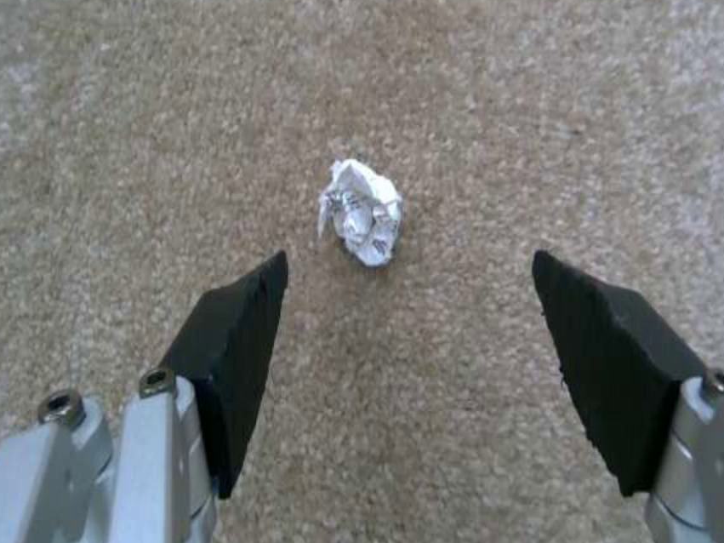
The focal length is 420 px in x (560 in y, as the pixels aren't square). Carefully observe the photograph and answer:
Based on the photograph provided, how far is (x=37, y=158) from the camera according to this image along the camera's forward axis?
16.4 centimetres

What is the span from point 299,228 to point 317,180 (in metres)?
0.017

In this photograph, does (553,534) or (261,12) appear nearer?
(553,534)

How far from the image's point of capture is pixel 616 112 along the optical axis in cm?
17.3

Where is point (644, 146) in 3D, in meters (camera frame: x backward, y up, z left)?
(-0.170, 0.039, -0.118)

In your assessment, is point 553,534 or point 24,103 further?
point 24,103

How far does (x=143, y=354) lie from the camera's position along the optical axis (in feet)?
0.490

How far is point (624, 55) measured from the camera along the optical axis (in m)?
0.179

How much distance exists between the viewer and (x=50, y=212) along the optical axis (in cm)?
16.0

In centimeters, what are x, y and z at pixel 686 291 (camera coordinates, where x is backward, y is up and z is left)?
(-15.7, -0.6, -12.6)

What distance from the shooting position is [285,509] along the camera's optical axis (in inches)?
5.48

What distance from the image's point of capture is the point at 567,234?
161 mm

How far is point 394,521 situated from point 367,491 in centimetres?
1.2

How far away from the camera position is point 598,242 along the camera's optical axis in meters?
0.161

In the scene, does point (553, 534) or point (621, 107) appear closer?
point (553, 534)

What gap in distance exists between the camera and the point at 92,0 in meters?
0.180

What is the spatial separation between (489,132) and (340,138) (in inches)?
2.40

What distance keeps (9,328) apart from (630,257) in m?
0.231

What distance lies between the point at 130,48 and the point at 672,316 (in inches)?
9.05

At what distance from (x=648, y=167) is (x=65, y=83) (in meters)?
0.238

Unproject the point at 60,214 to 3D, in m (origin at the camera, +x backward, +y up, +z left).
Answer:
(-0.160, 0.016, 0.113)
